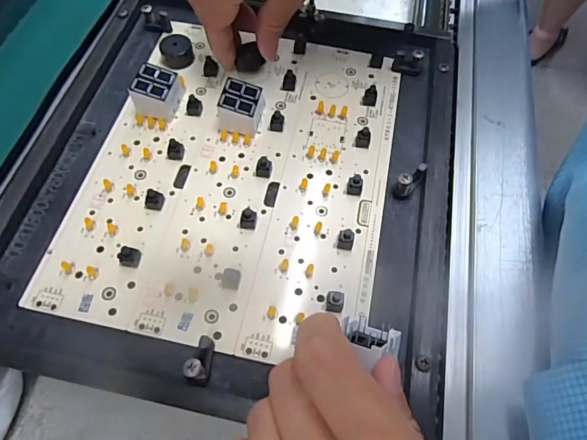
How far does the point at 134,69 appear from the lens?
0.942ft

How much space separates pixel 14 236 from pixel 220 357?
0.424 ft

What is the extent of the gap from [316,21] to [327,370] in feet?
0.81

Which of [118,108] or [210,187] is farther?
[118,108]

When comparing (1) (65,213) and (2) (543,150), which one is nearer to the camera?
(1) (65,213)

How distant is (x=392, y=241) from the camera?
0.767 feet

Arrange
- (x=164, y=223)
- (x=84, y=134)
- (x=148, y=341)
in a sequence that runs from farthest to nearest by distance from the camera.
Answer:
(x=84, y=134), (x=164, y=223), (x=148, y=341)

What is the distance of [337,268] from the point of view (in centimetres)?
22.6

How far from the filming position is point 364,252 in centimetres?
23.0

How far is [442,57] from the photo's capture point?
29.4 cm

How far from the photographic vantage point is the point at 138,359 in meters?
0.20

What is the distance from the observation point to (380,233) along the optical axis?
0.774ft

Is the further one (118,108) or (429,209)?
(118,108)

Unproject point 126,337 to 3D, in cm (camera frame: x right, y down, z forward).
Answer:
(-7.9, 5.5, 20.5)

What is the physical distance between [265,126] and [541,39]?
4.478 ft

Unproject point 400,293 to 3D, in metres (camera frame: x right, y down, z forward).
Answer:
(0.054, 0.037, 0.221)

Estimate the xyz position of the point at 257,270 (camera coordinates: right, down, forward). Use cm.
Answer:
(-1.9, 2.6, 22.4)

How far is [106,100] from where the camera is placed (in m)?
0.27

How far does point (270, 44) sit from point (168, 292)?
0.16 m

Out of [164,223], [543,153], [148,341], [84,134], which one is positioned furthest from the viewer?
[543,153]

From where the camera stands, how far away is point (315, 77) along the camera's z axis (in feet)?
0.95

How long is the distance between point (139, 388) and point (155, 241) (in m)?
0.07

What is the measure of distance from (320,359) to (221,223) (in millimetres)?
122
